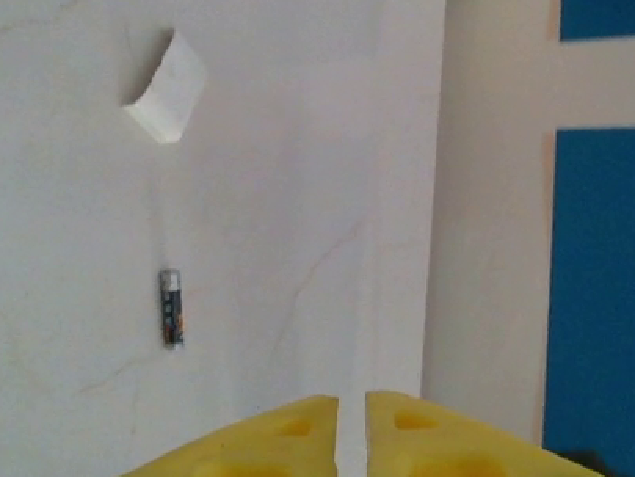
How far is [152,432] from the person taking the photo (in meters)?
0.34

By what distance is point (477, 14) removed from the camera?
79.8 cm

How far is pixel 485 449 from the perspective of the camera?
7.2cm

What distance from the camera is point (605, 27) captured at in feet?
2.37

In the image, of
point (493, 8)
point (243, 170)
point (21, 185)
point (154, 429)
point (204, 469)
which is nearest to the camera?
point (204, 469)

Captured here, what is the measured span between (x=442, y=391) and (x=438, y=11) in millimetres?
463

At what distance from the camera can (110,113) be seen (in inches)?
11.76

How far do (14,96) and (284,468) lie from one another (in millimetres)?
234

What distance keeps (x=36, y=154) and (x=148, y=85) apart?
7.6cm

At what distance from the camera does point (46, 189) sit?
0.889ft

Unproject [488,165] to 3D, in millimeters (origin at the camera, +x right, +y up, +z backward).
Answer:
(218, 93, -774)

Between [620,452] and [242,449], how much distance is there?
0.72 metres

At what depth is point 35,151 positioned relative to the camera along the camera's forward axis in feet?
0.87

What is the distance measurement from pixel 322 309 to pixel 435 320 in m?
0.33

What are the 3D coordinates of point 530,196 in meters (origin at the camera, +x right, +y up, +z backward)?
(0.263, 0.051, -0.747)

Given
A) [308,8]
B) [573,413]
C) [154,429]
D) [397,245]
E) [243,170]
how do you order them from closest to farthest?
[154,429] → [243,170] → [308,8] → [397,245] → [573,413]

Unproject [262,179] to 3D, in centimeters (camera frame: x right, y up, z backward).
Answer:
(-3.6, 4.0, -41.3)

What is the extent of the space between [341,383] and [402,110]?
0.28 meters

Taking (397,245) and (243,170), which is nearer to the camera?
(243,170)

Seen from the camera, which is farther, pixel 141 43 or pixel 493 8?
pixel 493 8

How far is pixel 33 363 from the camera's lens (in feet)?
0.89

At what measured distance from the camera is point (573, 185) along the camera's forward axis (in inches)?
28.53

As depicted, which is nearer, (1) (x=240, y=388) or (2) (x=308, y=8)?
(1) (x=240, y=388)
